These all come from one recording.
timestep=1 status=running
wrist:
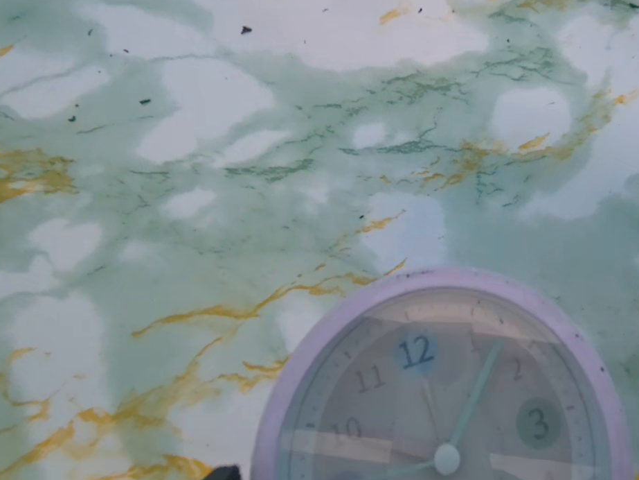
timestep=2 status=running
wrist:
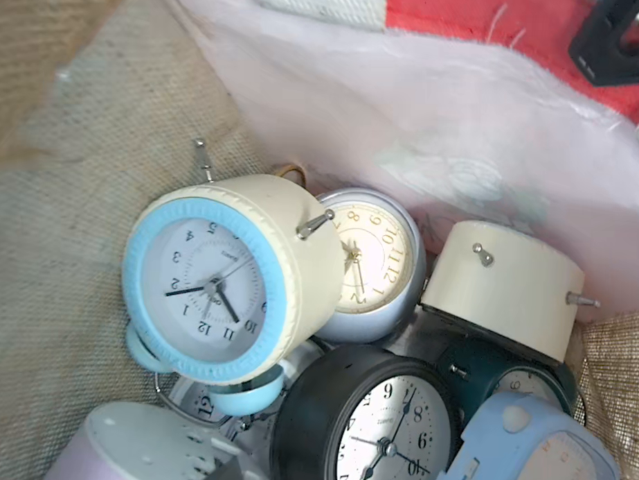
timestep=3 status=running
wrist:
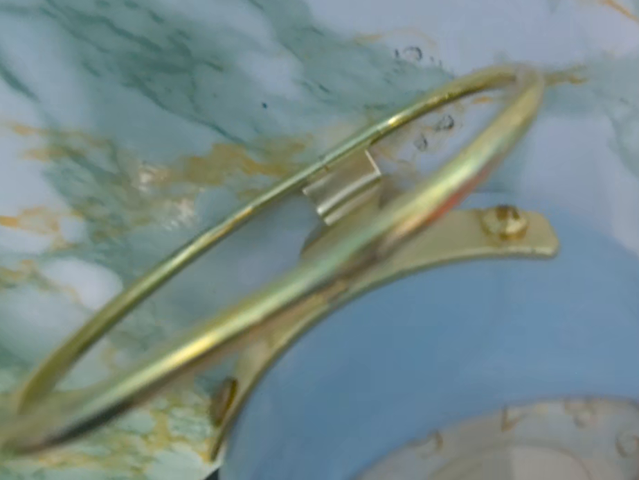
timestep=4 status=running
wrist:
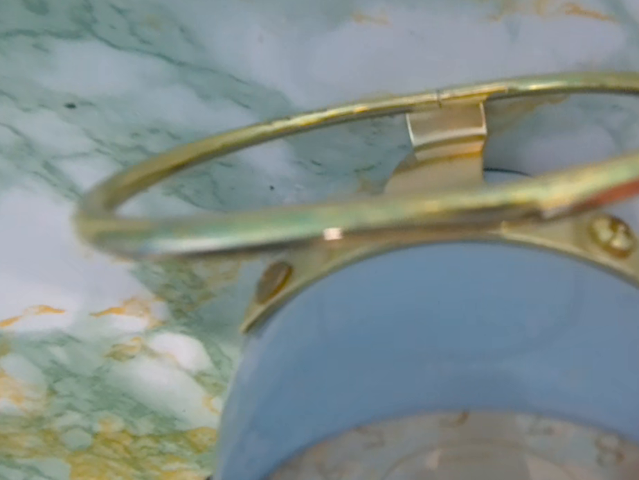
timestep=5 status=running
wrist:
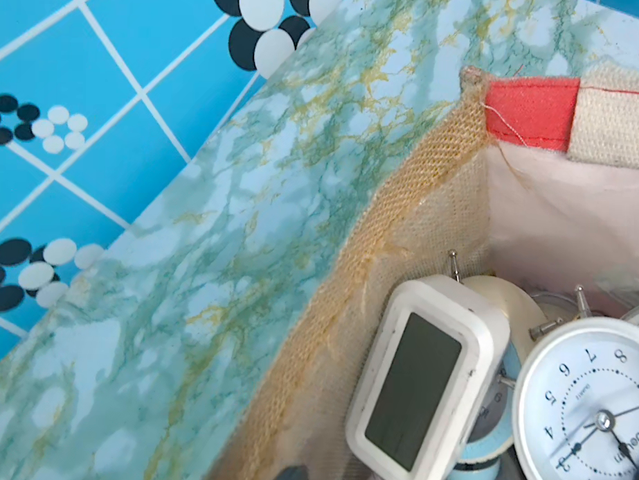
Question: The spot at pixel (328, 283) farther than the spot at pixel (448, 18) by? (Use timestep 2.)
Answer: My estimate is 0.09 m.

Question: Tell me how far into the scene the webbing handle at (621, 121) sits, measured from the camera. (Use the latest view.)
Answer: Looks like 0.15 m.

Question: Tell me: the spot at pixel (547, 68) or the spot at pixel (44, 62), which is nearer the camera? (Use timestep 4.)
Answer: The spot at pixel (547, 68) sits closer.

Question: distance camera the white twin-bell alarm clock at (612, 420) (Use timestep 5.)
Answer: Roughly 0.17 m.

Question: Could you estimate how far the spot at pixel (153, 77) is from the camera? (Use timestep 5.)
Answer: Somewhere near 0.50 m.

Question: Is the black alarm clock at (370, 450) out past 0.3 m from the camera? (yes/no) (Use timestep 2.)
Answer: no

